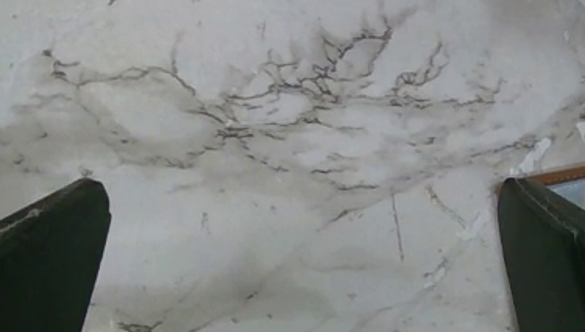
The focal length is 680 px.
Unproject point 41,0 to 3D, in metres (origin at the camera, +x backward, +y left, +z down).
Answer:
(-0.288, 0.106, -0.070)

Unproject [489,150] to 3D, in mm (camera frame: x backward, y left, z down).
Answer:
(-298, -88, -7)

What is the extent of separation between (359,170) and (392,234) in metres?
0.03

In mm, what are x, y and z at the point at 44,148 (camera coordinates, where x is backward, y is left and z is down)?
(-291, 104, -8)

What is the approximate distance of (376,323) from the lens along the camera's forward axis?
30.0 centimetres

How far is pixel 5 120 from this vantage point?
0.952 ft

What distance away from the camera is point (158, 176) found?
0.29 meters

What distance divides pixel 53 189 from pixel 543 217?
225 millimetres

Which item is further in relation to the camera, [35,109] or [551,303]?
[35,109]

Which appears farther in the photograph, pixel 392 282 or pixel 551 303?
pixel 392 282

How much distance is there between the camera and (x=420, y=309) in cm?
30.0

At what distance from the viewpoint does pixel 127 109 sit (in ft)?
0.96

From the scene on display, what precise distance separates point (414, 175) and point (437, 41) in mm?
61

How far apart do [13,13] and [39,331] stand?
207 mm

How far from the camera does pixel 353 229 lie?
29.8 centimetres

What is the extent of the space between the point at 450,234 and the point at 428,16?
0.10 m

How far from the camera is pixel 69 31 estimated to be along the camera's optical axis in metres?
0.29

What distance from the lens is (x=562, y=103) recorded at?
0.30m

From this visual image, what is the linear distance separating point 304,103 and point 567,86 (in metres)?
0.12

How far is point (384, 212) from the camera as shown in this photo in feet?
0.98
